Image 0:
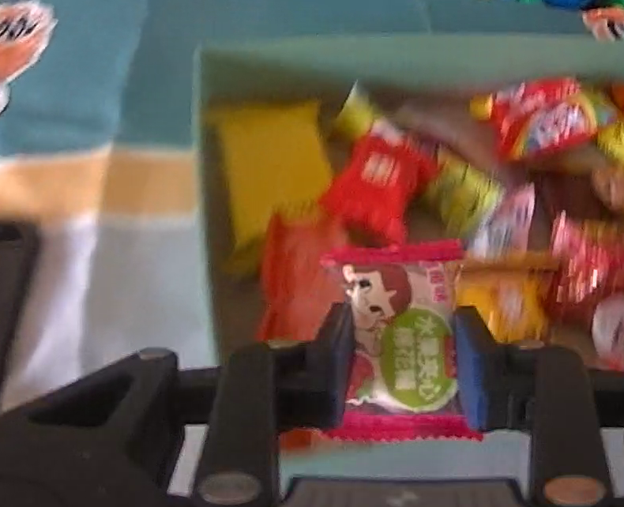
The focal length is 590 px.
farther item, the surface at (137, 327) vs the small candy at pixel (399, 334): The surface at (137, 327).
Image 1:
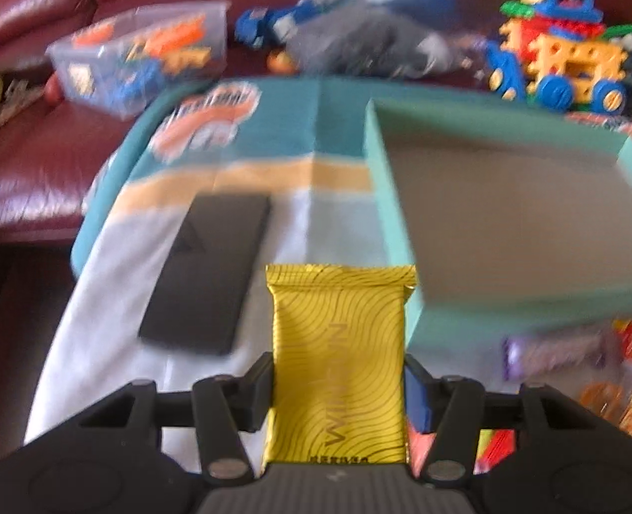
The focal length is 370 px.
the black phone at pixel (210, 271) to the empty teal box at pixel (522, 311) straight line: 23.4 cm.
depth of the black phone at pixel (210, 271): 28.9 cm.
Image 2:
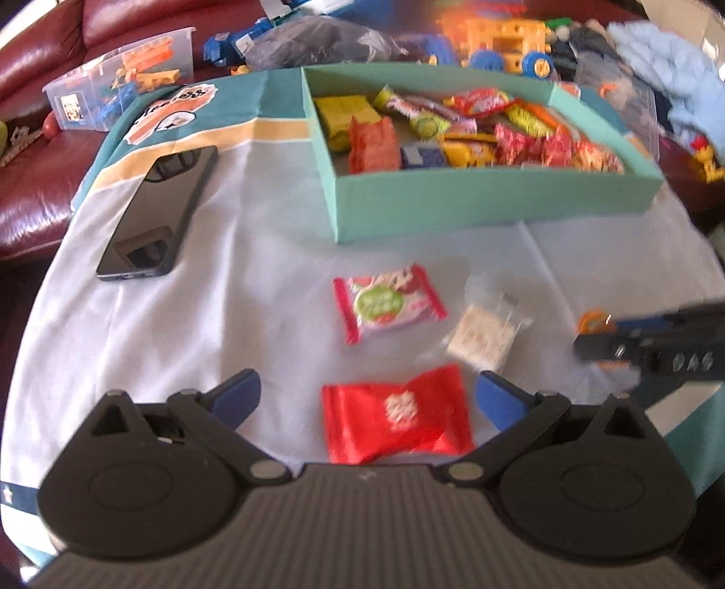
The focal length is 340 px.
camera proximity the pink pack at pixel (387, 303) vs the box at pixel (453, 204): The pink pack.
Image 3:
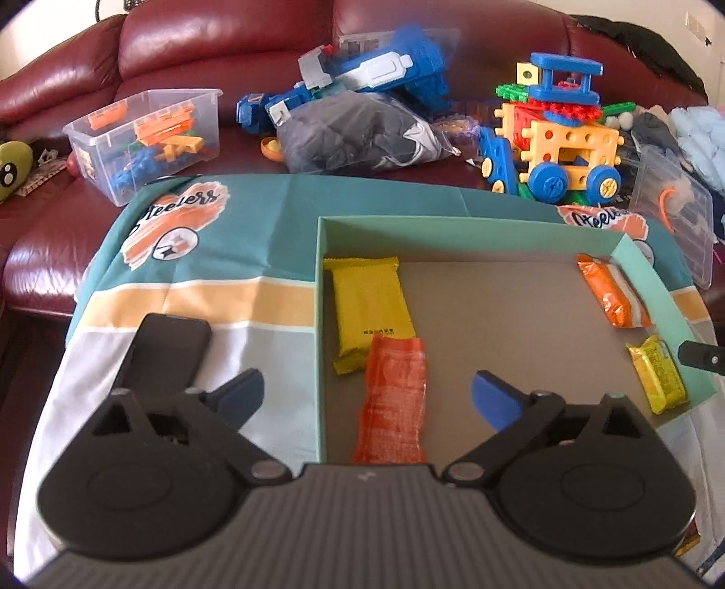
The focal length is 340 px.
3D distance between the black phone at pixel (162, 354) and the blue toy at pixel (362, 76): 61.6 cm.
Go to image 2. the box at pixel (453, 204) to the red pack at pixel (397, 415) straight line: 15.1 cm.
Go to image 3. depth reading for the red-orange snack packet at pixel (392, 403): 22.1 cm.
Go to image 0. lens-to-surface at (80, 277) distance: 29.3 cm.
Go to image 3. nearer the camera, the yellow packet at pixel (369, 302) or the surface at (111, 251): The yellow packet at pixel (369, 302).
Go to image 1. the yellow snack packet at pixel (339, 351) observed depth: 13.3 cm.
